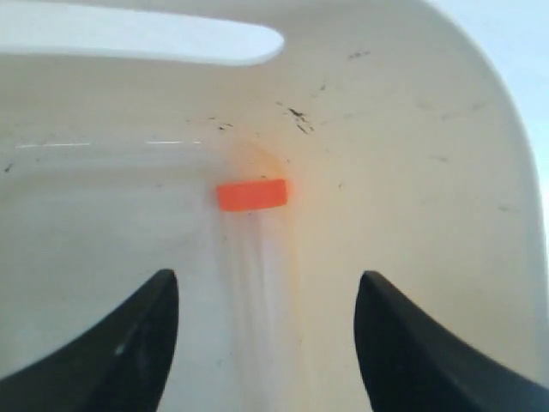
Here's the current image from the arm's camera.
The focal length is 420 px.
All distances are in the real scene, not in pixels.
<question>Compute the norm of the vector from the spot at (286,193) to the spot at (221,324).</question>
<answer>74 millimeters</answer>
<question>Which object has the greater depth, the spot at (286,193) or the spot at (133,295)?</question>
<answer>the spot at (286,193)</answer>
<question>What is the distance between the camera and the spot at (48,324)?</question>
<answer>185 millimeters</answer>
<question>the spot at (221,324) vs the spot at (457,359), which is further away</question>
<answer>the spot at (221,324)</answer>
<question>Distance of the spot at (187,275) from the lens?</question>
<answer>207 millimeters</answer>
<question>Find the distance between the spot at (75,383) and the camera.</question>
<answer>65 millimeters</answer>
